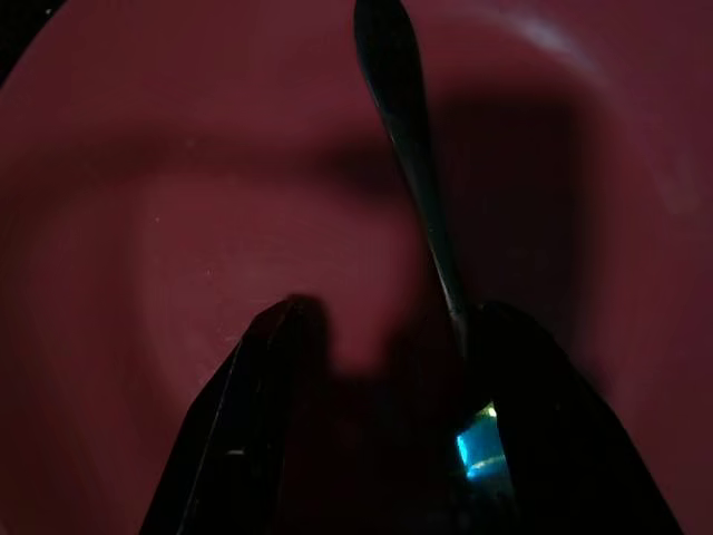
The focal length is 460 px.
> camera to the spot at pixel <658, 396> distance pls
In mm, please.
Estimated at 104 mm.
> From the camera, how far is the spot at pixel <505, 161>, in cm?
Looks like 11.6 cm.
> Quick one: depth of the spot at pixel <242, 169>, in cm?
About 11.3 cm from the camera.
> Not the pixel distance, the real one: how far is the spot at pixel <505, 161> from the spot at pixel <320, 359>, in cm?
Approximately 6.9 cm.
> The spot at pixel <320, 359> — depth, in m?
Estimated at 0.113 m.
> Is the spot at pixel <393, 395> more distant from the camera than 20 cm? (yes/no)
no
